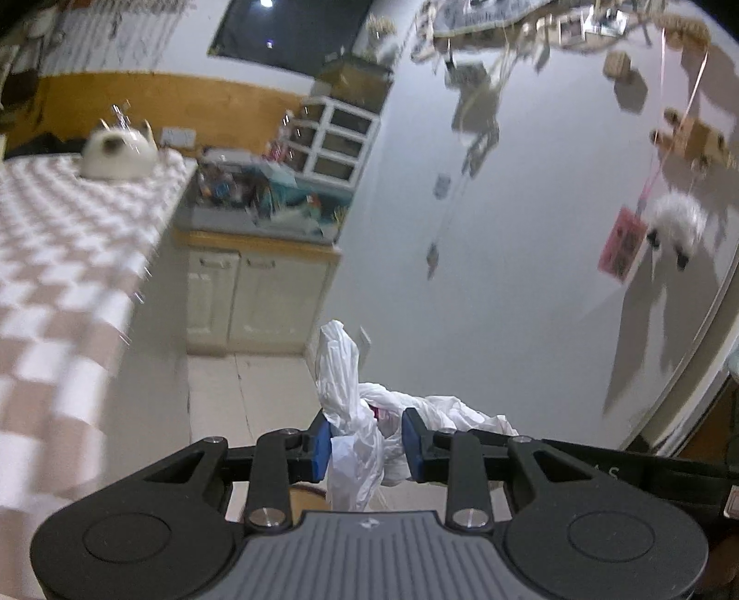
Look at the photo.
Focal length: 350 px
What's the camera depth reading for the surface at (647, 225)?
The camera is 13.6 inches from the surface at (647, 225).
What's the camera depth reading for the surface at (648, 419)?
The camera is 14.7 inches from the surface at (648, 419).
What's the camera depth reading for the surface at (184, 203)?
The camera is 22.4 inches from the surface at (184, 203).
What's the camera depth reading for the surface at (324, 372)?
The camera is 5.9 inches from the surface at (324, 372).
What's the camera depth reading for the surface at (450, 187)?
The camera is 30.0 inches from the surface at (450, 187).
What's the camera depth reading for the surface at (325, 112)?
The camera is 37.7 inches from the surface at (325, 112).
Give the depth of the surface at (365, 192) relative to the camera.
Looks like 44.5 inches.
Estimate how far the surface at (648, 419) lies from the surface at (325, 112) in the physical scene.
About 46.4 inches, straight-line.
